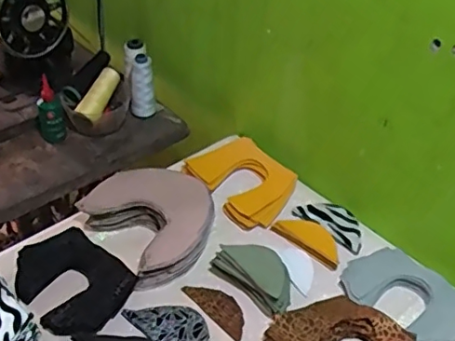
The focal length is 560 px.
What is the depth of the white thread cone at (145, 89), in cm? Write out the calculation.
Edge pixels: (136, 54), (147, 118)
Physical size ≈ 12.1 cm
Size in the image = sqrt((147 - 136)^2 + (118 - 54)^2) = 65 px
Distance = focal length * physical size / size in the image = 560 * 12.1 / 65 = 104.2 cm
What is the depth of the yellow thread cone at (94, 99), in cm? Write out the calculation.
Edge pixels: (117, 70), (82, 120)
Physical size ≈ 10.9 cm
Size in the image = sqrt((117 - 82)^2 + (120 - 70)^2) = 61 px
Distance = focal length * physical size / size in the image = 560 * 10.9 / 61 = 100.1 cm
